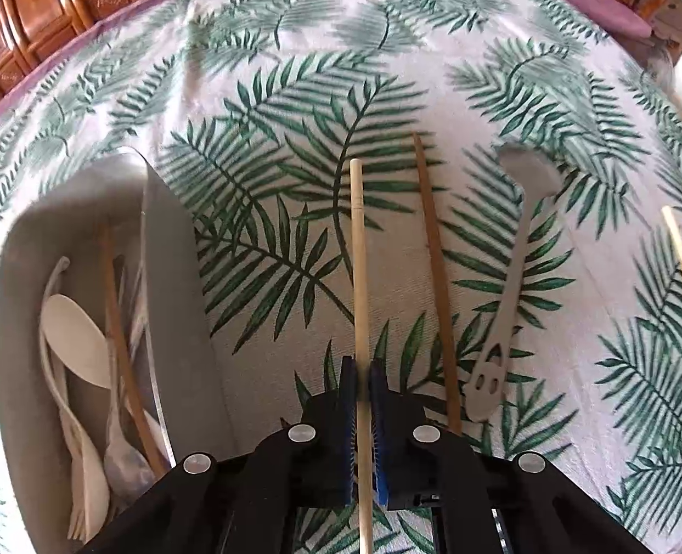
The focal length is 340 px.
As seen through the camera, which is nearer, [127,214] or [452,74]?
[127,214]

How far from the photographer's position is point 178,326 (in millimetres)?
120

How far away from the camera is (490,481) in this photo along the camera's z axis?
0.06m

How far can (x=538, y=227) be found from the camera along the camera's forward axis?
158 mm

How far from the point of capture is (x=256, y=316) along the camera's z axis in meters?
0.15

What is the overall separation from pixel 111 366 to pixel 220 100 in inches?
7.29

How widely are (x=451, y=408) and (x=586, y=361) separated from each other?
76 millimetres

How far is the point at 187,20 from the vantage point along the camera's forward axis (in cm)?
27.1

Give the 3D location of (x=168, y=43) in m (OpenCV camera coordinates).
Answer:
(-0.184, -0.241, 0.254)

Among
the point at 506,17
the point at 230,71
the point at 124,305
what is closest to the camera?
the point at 124,305

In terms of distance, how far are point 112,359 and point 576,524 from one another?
0.19 metres

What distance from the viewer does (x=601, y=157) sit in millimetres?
173

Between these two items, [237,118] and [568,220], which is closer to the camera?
[568,220]

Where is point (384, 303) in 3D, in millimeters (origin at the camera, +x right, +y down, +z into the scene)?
(19, 12, 151)

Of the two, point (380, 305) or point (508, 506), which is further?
point (380, 305)

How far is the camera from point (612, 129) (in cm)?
18.3

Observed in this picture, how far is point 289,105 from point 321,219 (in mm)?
91

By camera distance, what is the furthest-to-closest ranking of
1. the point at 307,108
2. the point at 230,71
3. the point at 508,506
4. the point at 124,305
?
the point at 230,71
the point at 307,108
the point at 124,305
the point at 508,506

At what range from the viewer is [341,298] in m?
0.15

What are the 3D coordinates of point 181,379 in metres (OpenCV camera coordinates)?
(-0.058, 0.036, 0.108)

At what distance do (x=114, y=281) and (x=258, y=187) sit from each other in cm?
9.8

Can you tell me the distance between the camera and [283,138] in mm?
187

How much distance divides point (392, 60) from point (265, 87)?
0.09 metres
